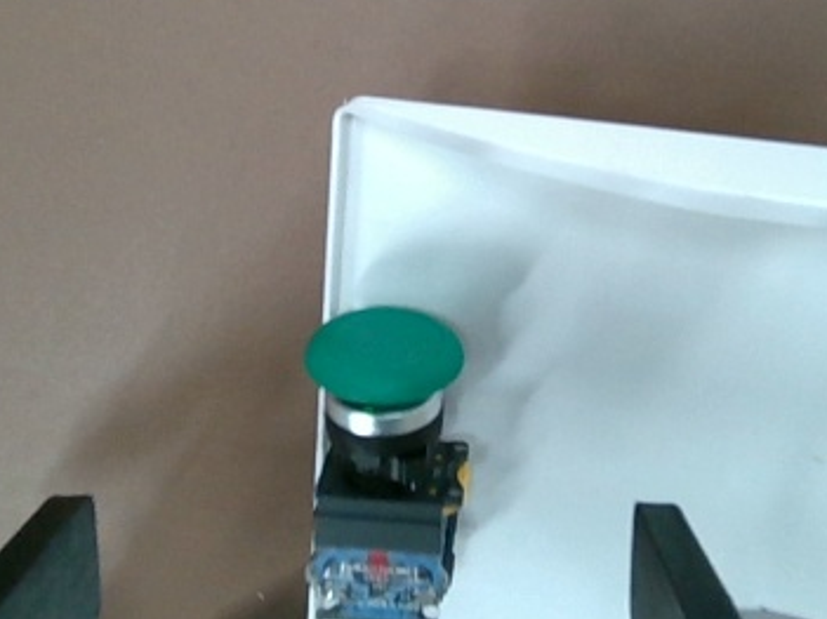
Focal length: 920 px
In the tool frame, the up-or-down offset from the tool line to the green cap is 6 mm up.
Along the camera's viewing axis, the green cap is 246 mm out.
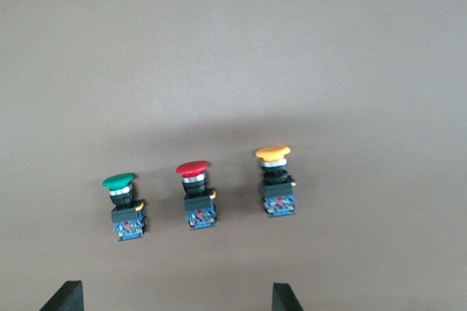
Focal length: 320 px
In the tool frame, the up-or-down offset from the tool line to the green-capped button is 23 mm up.
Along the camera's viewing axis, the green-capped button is 383 mm out.
